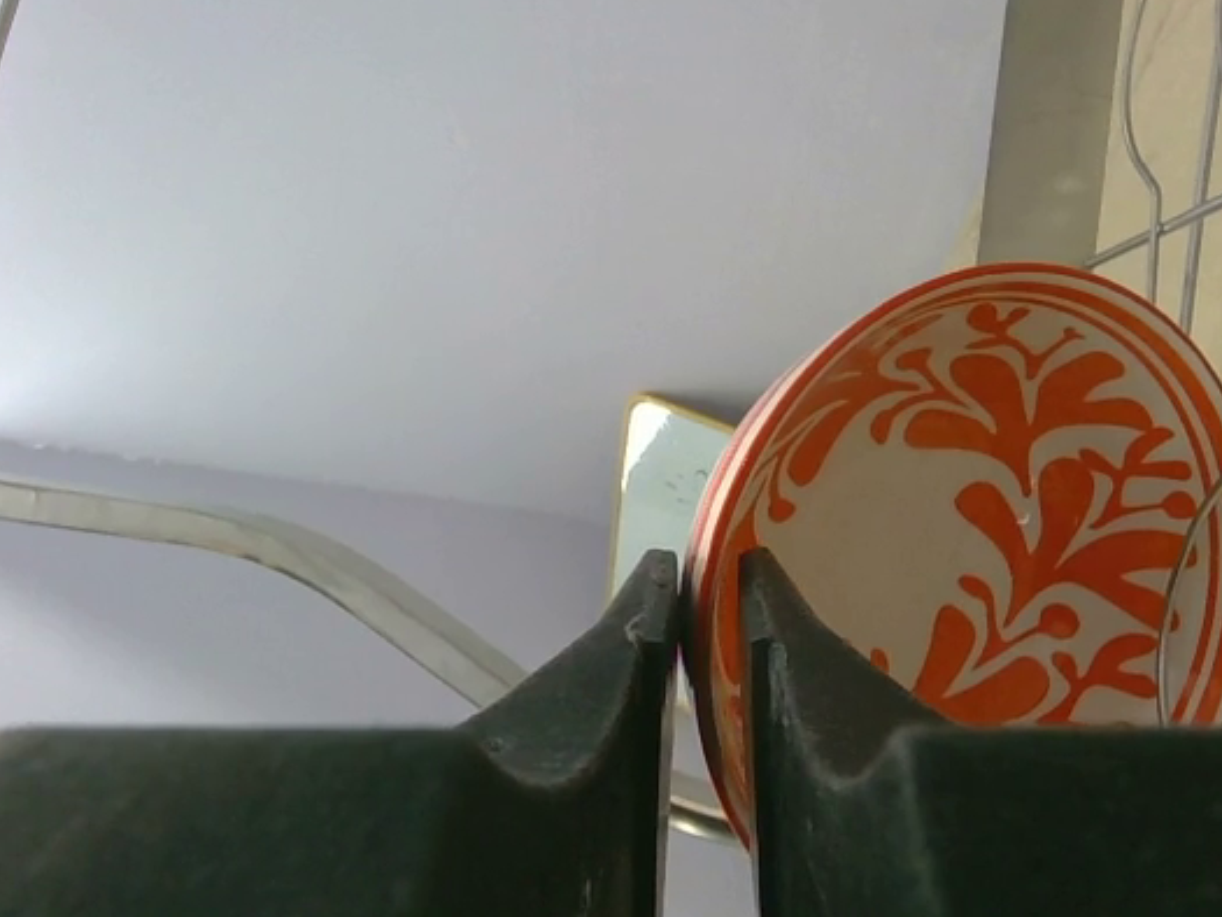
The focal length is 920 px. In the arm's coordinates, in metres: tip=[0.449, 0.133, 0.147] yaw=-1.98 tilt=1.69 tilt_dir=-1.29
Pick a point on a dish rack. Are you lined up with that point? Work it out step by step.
Dish rack: at (354, 583)
Spot straight below the gripper: right of the picture
Offset right in the picture ≈ -0.024 m
Offset up in the picture ≈ 0.076 m
Picture right, in the arm's axes = (cos(yaw), sin(yaw)) = (cos(-1.98), sin(-1.98)) = (-0.398, -0.917)
Picture up, in the arm's axes = (-sin(yaw), cos(yaw)) = (0.917, -0.398)
Move = offset right × picture right + offset up × picture up = -0.024 × (-0.398, -0.917) + 0.076 × (0.917, -0.398) = (0.079, -0.008) m
Goal = tip + move = (0.449, 0.133) + (0.079, -0.008) = (0.528, 0.125) m
Length of the move = √(0.079² + (-0.008)²) = 0.079 m
Lined up (within 0.02 m)? 0.079 ≥ 0.02, so no
